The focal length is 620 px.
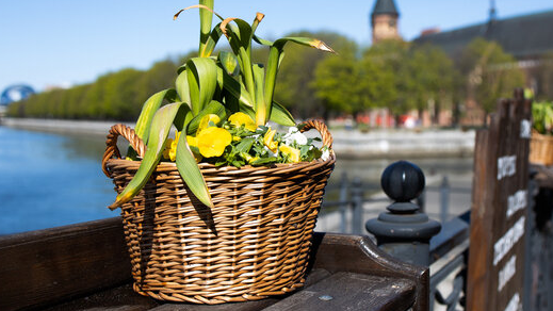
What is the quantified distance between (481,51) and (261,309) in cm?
6662

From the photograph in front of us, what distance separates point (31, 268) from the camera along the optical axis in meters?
1.20

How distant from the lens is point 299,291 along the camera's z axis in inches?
53.4

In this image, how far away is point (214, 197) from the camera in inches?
45.3

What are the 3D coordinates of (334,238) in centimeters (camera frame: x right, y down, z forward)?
(14, 20, 153)

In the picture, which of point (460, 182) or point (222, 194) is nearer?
point (222, 194)

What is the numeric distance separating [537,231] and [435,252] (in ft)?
5.50

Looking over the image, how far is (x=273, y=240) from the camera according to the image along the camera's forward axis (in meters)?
1.25

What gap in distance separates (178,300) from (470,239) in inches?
43.8

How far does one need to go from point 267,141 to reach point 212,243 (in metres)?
0.23

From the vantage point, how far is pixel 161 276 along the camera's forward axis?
1.24 meters

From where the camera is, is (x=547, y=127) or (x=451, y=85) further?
(x=451, y=85)

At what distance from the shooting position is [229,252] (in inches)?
47.4

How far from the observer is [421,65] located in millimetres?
59663

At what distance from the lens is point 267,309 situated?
1.20 m

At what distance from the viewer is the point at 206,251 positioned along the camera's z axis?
1201mm

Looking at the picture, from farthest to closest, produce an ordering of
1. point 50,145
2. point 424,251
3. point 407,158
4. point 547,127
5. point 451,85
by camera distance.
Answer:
1. point 451,85
2. point 50,145
3. point 407,158
4. point 547,127
5. point 424,251

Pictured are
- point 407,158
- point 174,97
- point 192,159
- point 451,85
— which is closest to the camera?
point 192,159

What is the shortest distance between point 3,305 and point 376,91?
55.3 metres

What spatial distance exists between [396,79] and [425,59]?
16.2 ft

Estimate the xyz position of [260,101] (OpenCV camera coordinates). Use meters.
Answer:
(-0.04, -0.12, 1.39)

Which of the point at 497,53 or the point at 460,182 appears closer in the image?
the point at 460,182

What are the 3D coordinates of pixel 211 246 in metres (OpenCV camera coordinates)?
(-0.12, 0.17, 1.20)
